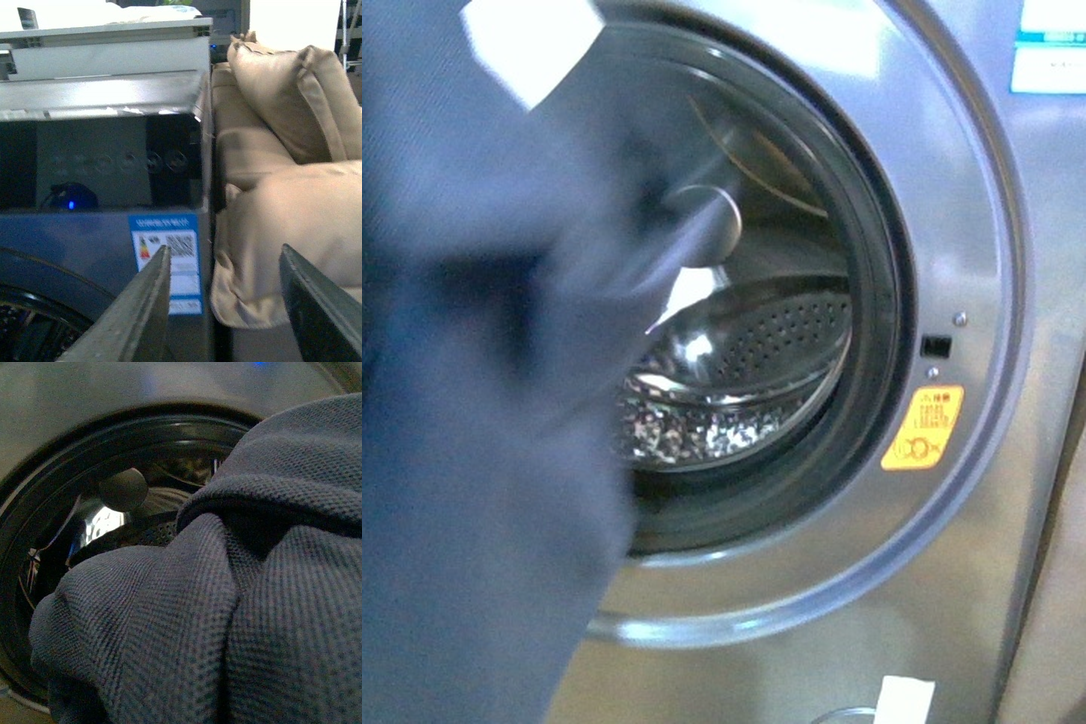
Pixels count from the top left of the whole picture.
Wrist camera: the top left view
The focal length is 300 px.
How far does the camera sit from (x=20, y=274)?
330 millimetres

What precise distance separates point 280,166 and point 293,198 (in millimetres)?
171

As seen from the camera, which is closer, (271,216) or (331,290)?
(331,290)

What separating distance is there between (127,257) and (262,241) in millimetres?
147

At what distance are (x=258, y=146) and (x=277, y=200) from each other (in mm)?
267

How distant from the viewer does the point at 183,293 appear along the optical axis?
1.049ft

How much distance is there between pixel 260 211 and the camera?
35.2 centimetres

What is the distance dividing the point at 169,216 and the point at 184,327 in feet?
0.480

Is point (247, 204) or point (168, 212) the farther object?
point (247, 204)

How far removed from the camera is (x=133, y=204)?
0.986ft

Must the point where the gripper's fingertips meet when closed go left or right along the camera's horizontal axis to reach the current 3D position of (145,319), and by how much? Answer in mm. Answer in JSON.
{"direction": "left", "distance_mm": 20}

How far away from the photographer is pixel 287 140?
622 millimetres

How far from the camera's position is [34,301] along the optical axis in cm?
33.7

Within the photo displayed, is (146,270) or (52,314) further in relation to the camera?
(52,314)

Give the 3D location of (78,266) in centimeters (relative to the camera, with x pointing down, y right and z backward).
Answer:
(8.9, -10.6, -31.3)

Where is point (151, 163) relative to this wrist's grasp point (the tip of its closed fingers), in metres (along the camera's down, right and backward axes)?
(-0.041, -0.040, -0.190)

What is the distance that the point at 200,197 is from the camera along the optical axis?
0.298m

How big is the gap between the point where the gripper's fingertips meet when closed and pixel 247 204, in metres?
0.284

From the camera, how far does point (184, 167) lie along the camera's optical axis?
290 mm

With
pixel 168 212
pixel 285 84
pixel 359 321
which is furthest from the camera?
pixel 285 84

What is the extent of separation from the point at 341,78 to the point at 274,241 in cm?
32.7

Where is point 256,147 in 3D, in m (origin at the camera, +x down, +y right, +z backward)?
(-0.067, 0.151, -0.598)

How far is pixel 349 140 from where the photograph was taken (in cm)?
49.9

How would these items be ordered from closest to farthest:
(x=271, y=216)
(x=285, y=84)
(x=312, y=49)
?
1. (x=271, y=216)
2. (x=312, y=49)
3. (x=285, y=84)

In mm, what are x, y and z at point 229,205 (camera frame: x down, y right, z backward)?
(35, 68, -426)

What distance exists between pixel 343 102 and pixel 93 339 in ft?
1.770

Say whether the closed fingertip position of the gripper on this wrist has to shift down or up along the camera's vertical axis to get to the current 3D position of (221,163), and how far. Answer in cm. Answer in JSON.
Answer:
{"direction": "up", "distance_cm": 5.7}
